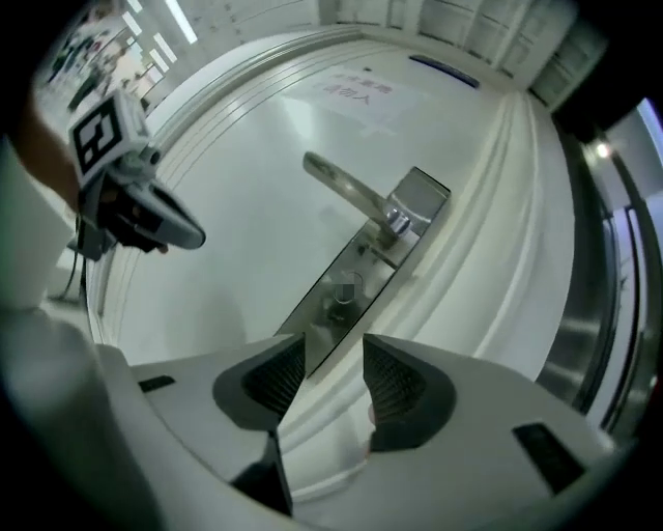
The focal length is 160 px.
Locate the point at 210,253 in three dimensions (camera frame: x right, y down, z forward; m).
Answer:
(-0.211, -0.014, 0.229)

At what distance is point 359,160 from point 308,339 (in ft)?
0.91

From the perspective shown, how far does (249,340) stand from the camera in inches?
7.86

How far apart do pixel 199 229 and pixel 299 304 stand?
153 mm

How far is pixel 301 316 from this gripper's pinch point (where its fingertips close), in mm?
91

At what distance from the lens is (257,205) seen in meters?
0.23

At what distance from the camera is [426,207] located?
0.19 metres

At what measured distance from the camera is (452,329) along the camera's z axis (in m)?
0.13

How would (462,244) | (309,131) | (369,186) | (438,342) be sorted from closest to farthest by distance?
(438,342) → (462,244) → (369,186) → (309,131)

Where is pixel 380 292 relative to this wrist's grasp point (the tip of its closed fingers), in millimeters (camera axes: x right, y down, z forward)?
(64, -15, 76)

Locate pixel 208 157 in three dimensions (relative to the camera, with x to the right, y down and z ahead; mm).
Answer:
(-300, -251, 274)

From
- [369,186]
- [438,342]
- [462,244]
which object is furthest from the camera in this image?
[369,186]

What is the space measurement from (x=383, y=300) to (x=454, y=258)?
0.10m

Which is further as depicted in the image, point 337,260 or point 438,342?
point 337,260

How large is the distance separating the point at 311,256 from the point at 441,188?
0.22m

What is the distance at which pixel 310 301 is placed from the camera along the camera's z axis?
0.19 m

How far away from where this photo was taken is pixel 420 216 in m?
0.19

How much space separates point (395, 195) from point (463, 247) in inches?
4.48

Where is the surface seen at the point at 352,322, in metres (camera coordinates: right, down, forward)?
(0.023, 0.073, 0.182)

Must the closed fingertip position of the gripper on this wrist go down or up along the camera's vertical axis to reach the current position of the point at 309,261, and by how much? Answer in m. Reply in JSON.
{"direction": "up", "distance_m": 0.053}

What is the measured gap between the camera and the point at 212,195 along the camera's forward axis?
24.9cm

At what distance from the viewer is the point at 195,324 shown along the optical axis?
21.3 cm

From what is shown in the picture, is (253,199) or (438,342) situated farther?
(253,199)

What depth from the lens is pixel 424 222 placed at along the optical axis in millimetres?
191

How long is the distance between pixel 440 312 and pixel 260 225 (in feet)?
0.87

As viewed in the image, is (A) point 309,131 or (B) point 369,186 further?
(A) point 309,131

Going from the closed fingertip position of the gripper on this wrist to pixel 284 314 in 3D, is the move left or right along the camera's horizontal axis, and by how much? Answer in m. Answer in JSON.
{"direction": "left", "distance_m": 0.060}
